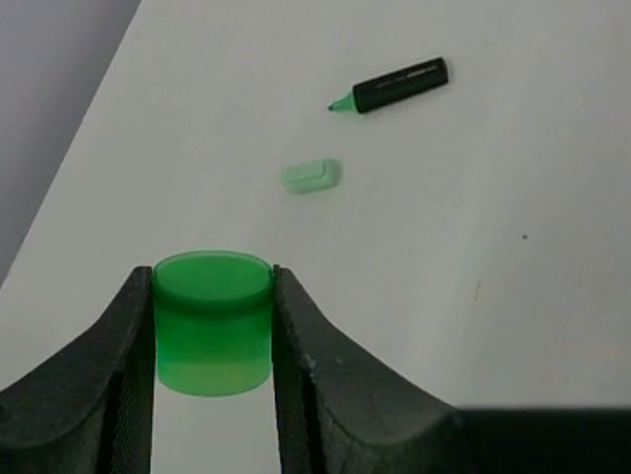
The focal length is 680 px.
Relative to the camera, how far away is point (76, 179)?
2.403 feet

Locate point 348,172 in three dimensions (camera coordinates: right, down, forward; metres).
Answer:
(0.025, -0.052, 0.543)

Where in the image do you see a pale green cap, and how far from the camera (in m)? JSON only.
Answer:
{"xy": [310, 179], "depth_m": 0.544}

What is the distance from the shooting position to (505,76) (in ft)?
1.65

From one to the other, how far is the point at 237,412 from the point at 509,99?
302mm

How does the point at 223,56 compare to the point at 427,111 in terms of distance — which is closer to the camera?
the point at 427,111

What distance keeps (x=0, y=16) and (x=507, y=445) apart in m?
0.82

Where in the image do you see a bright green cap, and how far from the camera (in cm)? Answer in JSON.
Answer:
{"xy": [215, 322], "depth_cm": 14.0}

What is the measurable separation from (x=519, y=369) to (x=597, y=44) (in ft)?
0.75

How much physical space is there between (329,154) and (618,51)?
21.7 centimetres

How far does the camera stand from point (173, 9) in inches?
29.93

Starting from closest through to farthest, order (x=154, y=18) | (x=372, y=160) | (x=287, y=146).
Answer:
(x=372, y=160)
(x=287, y=146)
(x=154, y=18)

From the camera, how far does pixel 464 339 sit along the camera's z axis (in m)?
0.45

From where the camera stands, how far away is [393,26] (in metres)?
0.58

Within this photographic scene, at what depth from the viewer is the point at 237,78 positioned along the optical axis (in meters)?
0.66

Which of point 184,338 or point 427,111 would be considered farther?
point 427,111

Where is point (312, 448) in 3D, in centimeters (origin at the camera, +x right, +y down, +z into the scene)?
(-0.1, 2.4, 7.9)

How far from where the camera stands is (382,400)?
83 millimetres

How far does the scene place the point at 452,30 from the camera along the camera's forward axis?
1.787ft
